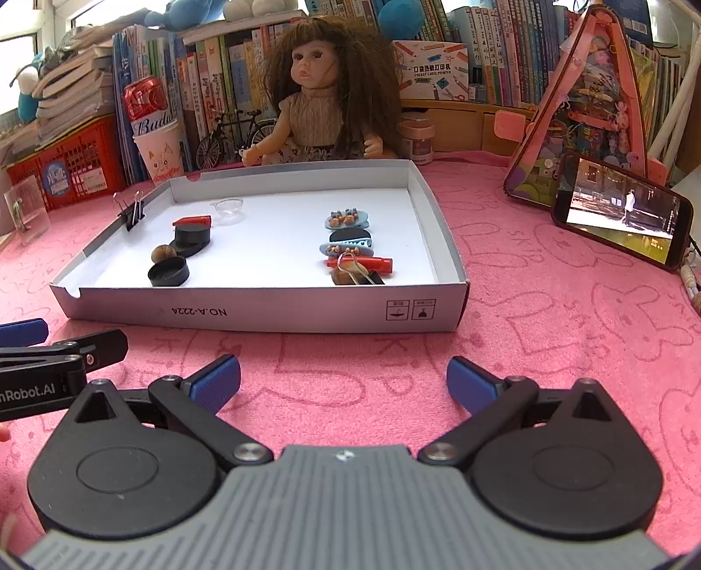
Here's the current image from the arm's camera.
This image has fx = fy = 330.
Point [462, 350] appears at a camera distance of 7 inches.
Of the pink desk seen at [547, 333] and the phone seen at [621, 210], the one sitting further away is the phone.
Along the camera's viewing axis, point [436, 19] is 16 inches out.
